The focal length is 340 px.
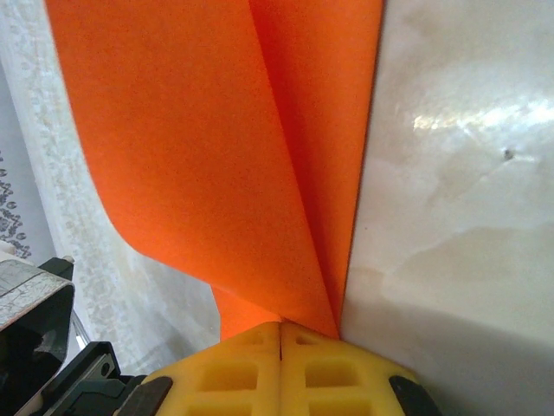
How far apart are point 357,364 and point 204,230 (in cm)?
4.4

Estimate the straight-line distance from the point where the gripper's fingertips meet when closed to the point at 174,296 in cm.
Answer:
8.7

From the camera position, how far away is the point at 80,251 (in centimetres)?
36.7

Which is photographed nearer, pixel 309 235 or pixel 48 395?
pixel 309 235

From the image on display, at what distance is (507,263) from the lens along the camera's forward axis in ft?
0.16

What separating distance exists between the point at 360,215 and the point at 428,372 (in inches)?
1.24

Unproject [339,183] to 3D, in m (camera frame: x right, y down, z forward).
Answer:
(0.012, -0.005, 0.065)

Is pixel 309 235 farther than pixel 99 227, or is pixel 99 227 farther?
pixel 99 227

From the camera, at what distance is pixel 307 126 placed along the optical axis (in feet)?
0.21

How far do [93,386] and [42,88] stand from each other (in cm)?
28.1

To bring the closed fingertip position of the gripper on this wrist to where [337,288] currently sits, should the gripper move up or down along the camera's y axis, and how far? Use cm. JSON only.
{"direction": "up", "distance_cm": 1.9}

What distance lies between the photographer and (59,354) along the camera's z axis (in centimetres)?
13.3

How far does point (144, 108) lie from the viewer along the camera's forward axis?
0.07m

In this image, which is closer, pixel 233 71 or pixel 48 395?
pixel 233 71

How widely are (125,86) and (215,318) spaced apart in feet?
0.30

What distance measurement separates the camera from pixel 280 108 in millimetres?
68

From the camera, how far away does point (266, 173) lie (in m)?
0.07

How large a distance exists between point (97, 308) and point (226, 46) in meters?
0.40

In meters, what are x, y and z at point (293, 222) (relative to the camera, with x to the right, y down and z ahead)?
(0.004, 0.002, 0.073)

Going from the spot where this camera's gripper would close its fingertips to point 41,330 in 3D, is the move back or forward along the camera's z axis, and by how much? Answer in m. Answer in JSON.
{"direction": "forward", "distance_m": 0.021}

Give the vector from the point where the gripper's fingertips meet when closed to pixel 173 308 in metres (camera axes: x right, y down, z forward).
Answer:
(-0.052, 0.013, 0.075)

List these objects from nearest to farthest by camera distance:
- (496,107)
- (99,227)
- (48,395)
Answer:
(496,107)
(48,395)
(99,227)

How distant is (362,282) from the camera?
7.0 cm

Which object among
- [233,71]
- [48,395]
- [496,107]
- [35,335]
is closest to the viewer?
[496,107]

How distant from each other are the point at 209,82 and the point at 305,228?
3.5 centimetres

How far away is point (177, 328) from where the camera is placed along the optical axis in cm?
17.2

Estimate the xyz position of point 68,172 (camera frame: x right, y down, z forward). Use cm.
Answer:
(-18.8, -3.6, 30.4)
